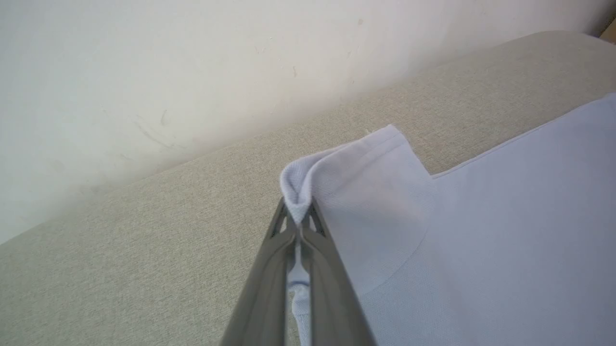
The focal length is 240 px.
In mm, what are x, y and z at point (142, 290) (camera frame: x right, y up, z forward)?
(-148, -113, 210)

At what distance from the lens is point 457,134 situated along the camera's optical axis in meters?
0.265

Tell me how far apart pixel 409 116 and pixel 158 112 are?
369 millimetres

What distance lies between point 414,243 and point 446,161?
103 mm

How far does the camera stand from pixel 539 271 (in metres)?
0.173

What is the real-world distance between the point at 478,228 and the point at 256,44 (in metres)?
0.355

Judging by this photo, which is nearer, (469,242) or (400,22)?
(469,242)

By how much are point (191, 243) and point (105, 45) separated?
266 millimetres

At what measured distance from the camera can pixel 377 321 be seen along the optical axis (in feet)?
0.552

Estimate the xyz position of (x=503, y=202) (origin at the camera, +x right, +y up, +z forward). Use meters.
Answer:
(0.179, -0.032, 0.209)

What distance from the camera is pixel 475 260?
184 millimetres

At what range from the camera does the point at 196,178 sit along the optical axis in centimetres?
29.1

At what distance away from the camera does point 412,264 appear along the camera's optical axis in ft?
0.611

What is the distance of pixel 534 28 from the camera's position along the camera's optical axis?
0.539 m

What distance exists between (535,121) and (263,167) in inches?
12.60

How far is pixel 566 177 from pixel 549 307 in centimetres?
13.1

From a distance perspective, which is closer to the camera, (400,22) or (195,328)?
(195,328)

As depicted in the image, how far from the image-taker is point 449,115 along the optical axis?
0.287 meters

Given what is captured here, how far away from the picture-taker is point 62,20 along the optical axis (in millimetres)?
243

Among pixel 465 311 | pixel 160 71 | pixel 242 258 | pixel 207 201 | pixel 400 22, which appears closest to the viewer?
pixel 465 311

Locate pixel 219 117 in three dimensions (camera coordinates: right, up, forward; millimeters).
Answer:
(-151, 85, 414)

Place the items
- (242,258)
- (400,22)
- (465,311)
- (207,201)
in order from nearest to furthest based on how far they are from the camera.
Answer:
(465,311), (242,258), (207,201), (400,22)
